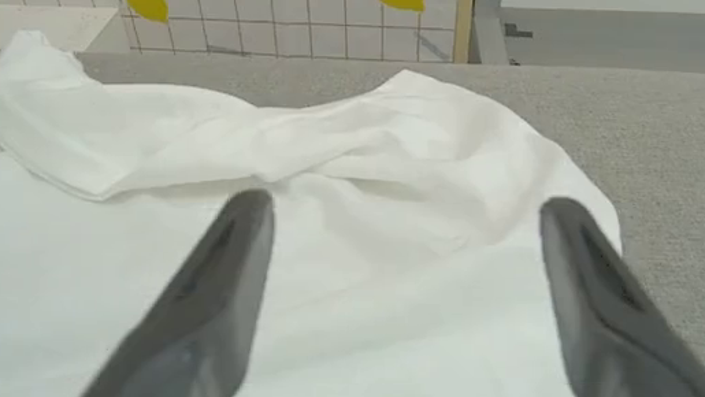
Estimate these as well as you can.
Query: What's the camera-distance offset of the surface at x=264, y=95 beyond the surface at x=152, y=170? Roughly is fine.
Result: 3 inches
Query: What's the camera-distance offset of the surface at x=278, y=95 beyond the surface at x=318, y=125? Roughly is fine.
Result: 2 inches
Query: What's the camera-distance offset of the surface at x=137, y=36 beyond the surface at x=236, y=323? Roughly is fine.
Result: 34 inches
Query: What's the camera's distance to the surface at x=496, y=8? Roughly is fine.
Result: 39 inches
